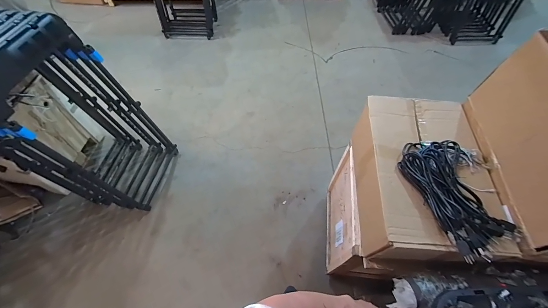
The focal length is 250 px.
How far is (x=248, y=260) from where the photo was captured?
59.68 inches

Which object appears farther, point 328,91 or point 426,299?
point 328,91

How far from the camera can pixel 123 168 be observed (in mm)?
1802

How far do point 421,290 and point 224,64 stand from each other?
94.99 inches

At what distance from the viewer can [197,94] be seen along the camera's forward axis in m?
2.18

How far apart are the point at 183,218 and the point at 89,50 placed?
1063 mm

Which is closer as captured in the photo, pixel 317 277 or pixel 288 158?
pixel 317 277

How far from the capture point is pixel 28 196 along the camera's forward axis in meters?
1.64

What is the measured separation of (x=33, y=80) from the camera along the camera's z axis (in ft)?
4.76

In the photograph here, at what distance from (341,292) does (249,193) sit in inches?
31.93

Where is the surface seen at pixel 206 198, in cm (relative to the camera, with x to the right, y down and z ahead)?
(-46.2, 30.4, 171.2)

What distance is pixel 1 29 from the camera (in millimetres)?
946

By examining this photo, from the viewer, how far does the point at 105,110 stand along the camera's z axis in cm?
158.8

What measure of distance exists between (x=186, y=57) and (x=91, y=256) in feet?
6.22

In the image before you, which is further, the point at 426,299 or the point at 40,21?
the point at 40,21

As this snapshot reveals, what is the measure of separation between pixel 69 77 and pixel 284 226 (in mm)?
1518

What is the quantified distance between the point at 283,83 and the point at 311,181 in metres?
1.03

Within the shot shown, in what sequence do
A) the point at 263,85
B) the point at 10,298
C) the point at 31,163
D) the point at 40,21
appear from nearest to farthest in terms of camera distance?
1. the point at 40,21
2. the point at 31,163
3. the point at 10,298
4. the point at 263,85

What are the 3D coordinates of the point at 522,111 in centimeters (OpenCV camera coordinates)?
(65.9, -11.3, 66.0)

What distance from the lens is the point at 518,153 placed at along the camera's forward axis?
2.324 feet

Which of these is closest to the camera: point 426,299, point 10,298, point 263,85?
point 426,299

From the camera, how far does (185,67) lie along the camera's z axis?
96.20 inches

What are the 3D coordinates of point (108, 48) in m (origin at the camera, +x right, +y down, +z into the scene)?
(-1.515, -0.964, 2.275)
